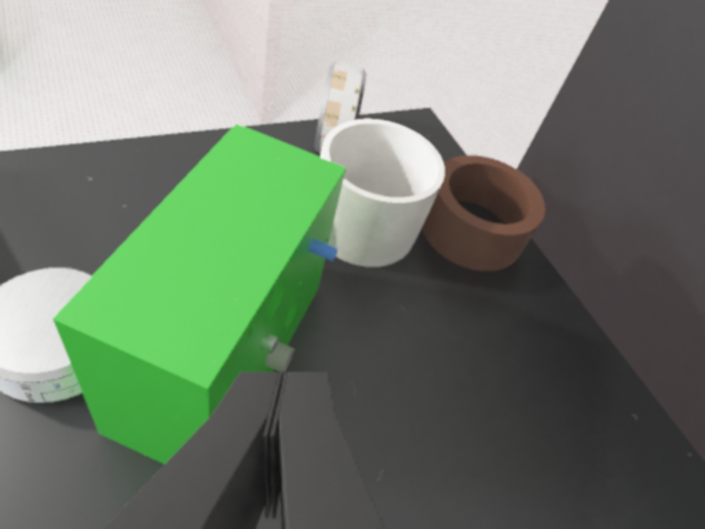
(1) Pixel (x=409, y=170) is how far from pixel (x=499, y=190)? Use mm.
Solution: 98 mm
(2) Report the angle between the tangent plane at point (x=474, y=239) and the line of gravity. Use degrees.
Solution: 0°
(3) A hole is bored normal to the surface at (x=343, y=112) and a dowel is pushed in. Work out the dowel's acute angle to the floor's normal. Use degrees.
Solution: 56°
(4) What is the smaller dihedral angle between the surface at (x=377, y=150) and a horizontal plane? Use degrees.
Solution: 89°
